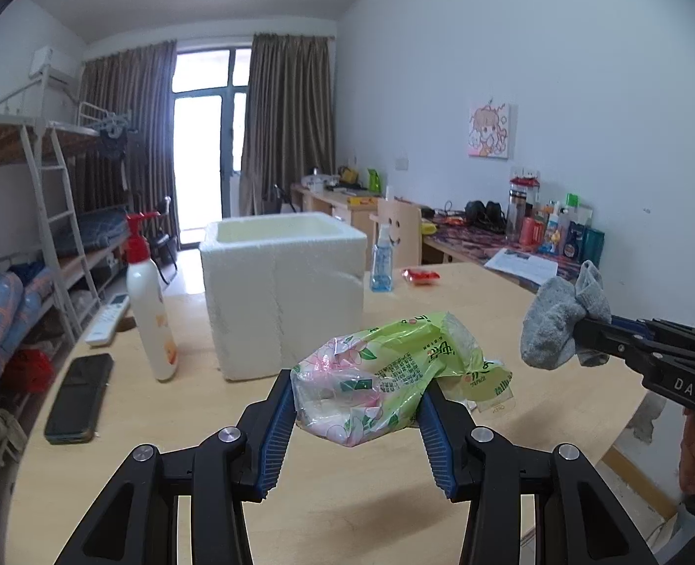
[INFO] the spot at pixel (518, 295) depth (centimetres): 61
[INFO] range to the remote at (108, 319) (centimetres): 40
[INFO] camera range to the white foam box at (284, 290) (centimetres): 31
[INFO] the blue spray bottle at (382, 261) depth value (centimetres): 58
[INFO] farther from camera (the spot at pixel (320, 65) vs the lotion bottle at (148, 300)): spot at pixel (320, 65)
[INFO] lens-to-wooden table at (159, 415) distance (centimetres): 26
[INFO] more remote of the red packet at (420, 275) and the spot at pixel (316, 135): spot at pixel (316, 135)
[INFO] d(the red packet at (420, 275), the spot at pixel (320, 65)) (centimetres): 373
